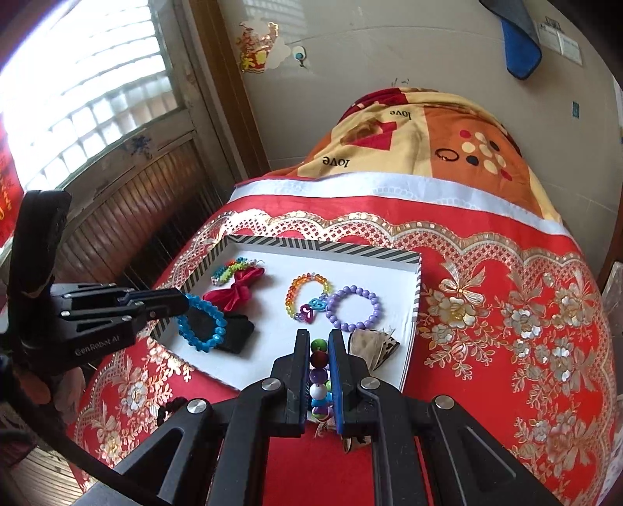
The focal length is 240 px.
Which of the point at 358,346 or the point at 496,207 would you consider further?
the point at 496,207

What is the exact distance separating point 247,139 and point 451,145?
2.025 ft

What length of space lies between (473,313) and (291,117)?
718mm

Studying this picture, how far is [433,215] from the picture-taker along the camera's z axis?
32.4 centimetres

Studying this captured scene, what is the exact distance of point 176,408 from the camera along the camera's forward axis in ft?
0.76

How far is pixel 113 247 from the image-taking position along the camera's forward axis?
0.41 meters

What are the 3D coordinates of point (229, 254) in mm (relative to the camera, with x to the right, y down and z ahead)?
(-151, -39, 411)

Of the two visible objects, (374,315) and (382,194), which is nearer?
(374,315)

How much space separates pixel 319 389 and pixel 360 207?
31.1 centimetres

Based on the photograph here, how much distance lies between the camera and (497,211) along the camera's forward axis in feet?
0.93

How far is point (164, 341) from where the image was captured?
0.978ft

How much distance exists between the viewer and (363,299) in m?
0.30

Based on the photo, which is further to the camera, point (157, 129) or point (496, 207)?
point (157, 129)

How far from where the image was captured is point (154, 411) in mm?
234

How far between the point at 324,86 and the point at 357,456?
30.70 inches

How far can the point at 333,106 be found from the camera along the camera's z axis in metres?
0.56

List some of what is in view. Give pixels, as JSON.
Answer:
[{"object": "multicoloured bead bracelet", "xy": [319, 378]}, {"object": "blue bead bracelet", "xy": [203, 325]}]

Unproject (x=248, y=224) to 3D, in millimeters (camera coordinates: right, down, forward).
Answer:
(-125, -99, 442)
